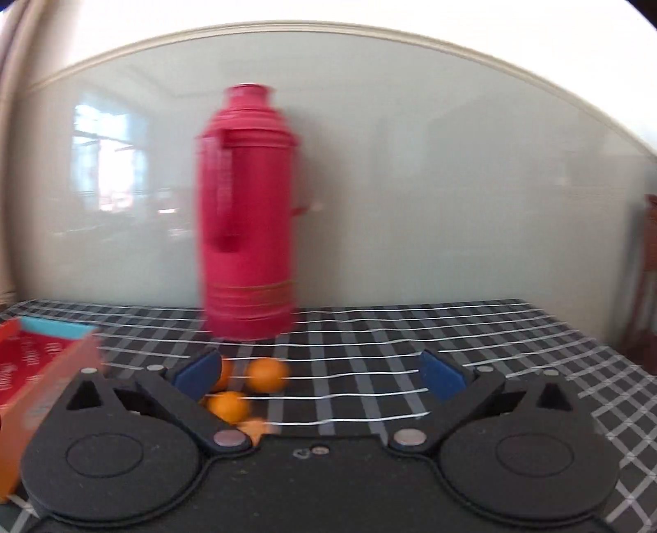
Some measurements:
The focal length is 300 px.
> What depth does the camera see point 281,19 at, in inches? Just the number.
16.5
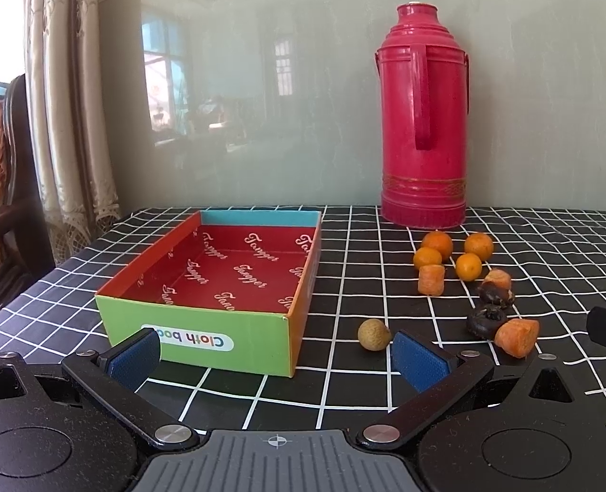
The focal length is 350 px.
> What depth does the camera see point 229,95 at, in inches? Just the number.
25.0
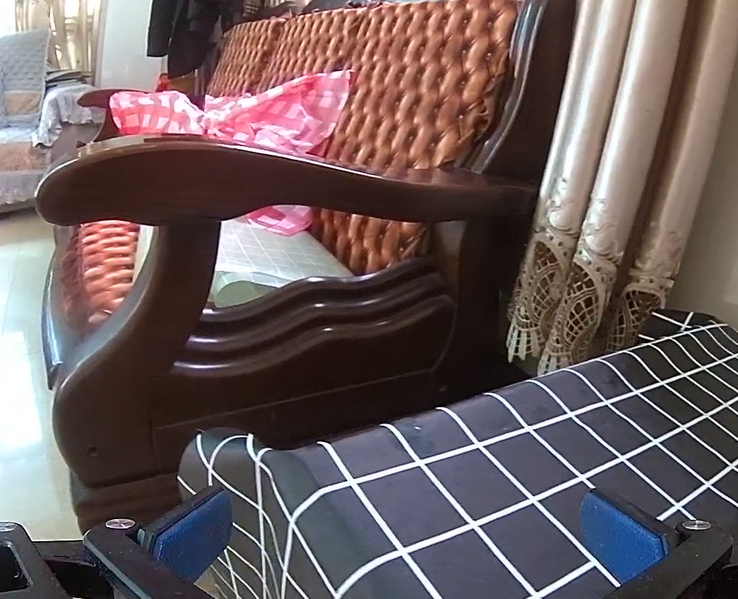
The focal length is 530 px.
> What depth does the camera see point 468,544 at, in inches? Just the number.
8.1
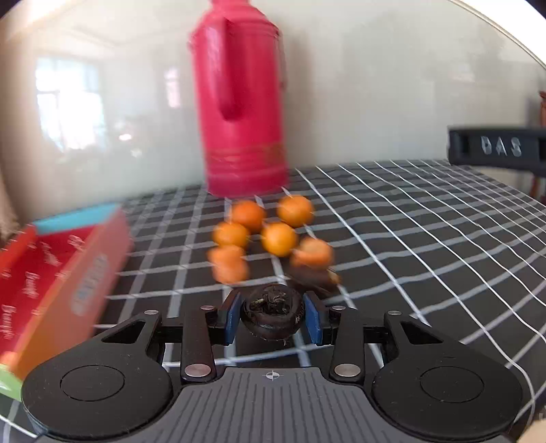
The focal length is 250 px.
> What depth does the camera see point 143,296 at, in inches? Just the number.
8.0
